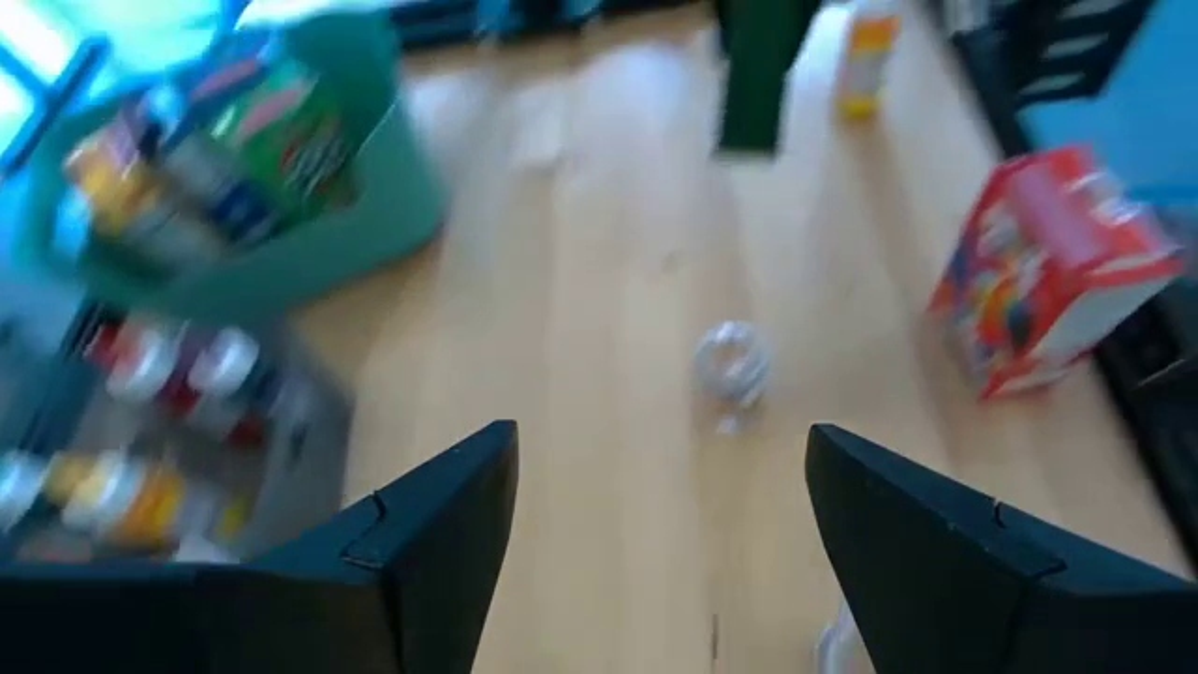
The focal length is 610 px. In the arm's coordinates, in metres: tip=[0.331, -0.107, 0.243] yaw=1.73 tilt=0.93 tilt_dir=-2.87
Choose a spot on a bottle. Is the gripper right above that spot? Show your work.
Bottle: at (850, 87)
Spot straight below the gripper: (698, 635)
Error right in the image ≈ 0.147 m
Error up in the image ≈ 0.371 m
Image right, in the arm's axes = (cos(yaw), sin(yaw)) = (cos(1.73), sin(1.73)) = (-0.159, 0.987)
Image up, in the arm's axes = (-sin(yaw), cos(yaw)) = (-0.987, -0.159)
Move = error right × image right + error up × image up = 0.147 × (-0.159, 0.987) + 0.371 × (-0.987, -0.159) = (-0.390, 0.086) m
Target = tip + move = (0.331, -0.107) + (-0.390, 0.086) = (-0.059, -0.021) m
Distance to move = √((-0.390)² + 0.086²) = 0.399 m
Lined up (within 0.02 m)? 0.399 ≥ 0.02, so no
